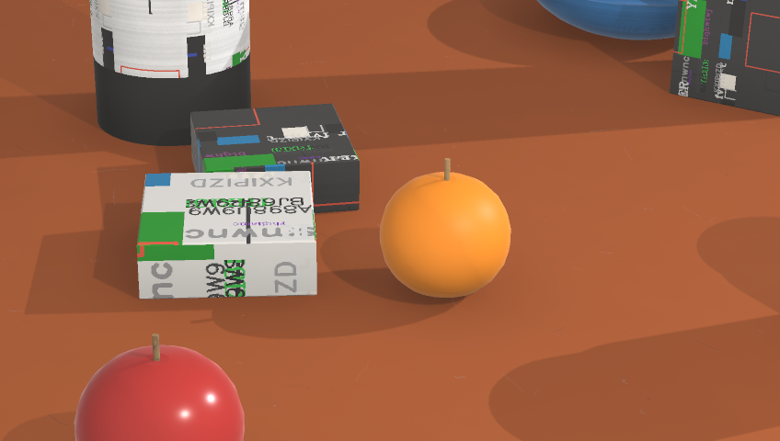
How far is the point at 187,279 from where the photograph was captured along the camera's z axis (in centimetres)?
76.7

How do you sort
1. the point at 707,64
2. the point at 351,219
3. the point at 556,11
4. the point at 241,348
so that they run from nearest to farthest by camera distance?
1. the point at 241,348
2. the point at 351,219
3. the point at 707,64
4. the point at 556,11

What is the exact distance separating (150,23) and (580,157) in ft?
0.802

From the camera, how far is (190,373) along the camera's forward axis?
0.605 meters

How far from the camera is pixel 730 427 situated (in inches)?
26.77

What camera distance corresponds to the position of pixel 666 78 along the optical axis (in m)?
1.038

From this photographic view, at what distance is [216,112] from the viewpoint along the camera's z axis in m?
0.900

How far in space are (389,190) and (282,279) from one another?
0.423 feet

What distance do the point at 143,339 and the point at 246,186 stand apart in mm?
112

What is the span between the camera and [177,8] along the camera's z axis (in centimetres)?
89.7

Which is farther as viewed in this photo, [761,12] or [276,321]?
[761,12]

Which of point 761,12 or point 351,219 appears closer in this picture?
point 351,219

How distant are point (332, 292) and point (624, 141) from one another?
24.3 centimetres

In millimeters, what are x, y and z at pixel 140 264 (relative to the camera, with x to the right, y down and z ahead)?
(-113, 20, 761)

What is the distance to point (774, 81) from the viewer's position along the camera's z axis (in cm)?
97.7

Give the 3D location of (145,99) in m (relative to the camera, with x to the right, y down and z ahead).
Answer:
(-0.133, -0.066, 0.920)

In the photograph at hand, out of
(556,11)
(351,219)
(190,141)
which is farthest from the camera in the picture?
(556,11)

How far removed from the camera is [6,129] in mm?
949

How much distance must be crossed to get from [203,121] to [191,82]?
0.038 m

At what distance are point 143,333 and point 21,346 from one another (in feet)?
0.173

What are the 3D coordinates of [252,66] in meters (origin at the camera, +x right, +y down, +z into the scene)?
(-0.085, -0.096, 1.046)

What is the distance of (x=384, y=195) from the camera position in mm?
877

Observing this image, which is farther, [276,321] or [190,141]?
[190,141]
